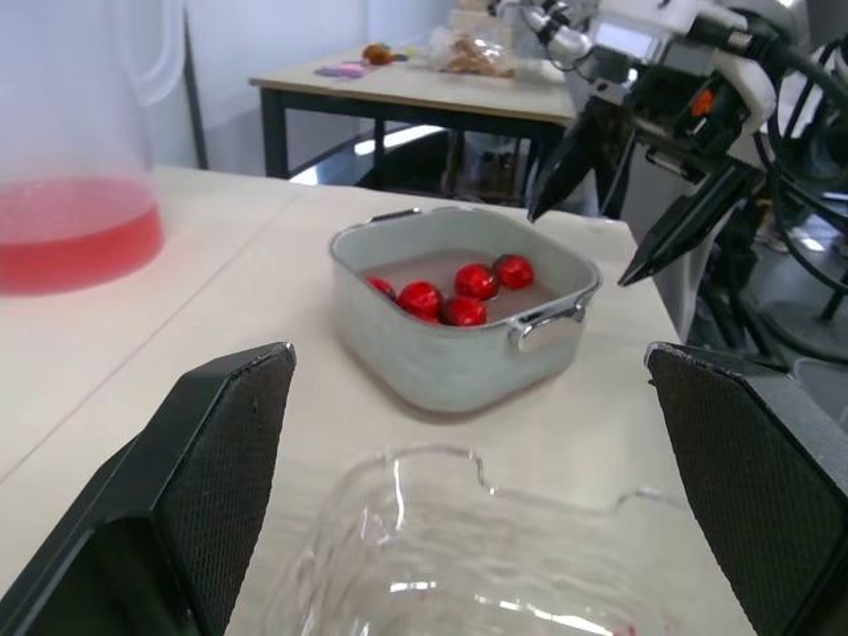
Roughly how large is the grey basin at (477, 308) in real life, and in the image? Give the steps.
Real size ≈ 16.6 cm
Edges: (335, 316), (590, 303)
Size in the image = √((590 - 335)² + (316 - 303)²) = 255 px
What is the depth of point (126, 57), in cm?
41.6
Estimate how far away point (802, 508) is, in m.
0.061
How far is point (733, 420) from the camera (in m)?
0.074
